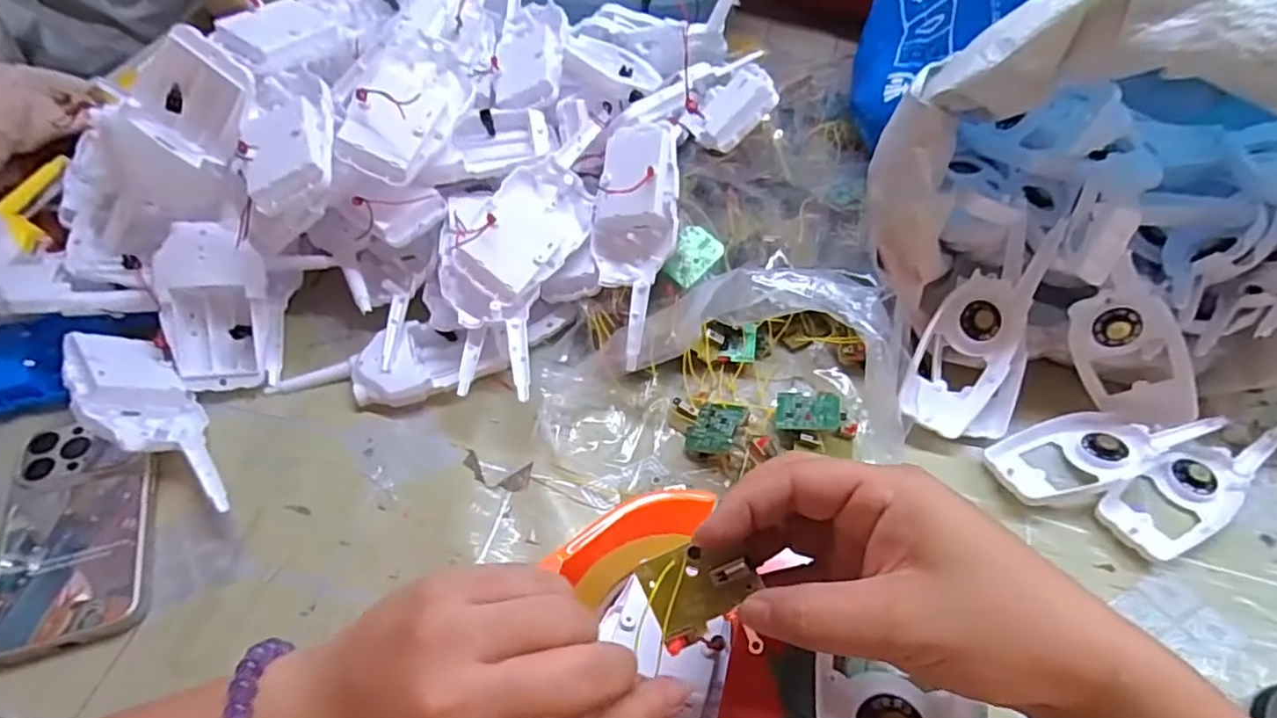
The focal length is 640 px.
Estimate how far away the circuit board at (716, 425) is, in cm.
43.4
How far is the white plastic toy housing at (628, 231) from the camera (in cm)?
43.9
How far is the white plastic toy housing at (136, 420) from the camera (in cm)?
39.1
